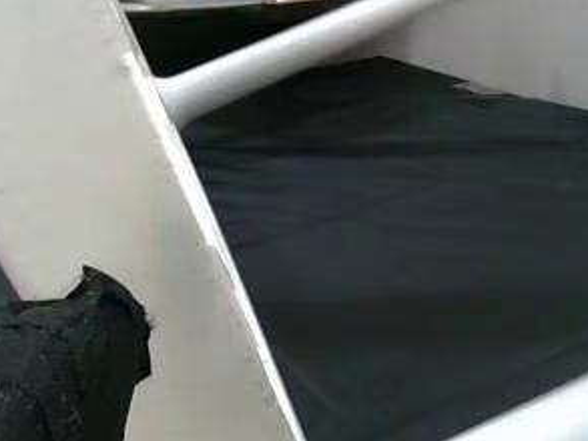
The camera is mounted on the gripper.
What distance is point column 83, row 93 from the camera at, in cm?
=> 13.7cm
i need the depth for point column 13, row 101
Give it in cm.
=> 13.6cm
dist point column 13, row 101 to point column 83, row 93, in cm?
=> 1.1cm
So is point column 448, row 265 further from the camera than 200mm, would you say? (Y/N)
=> Y
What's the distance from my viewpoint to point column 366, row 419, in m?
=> 0.315m
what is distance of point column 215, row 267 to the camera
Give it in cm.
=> 15.0cm
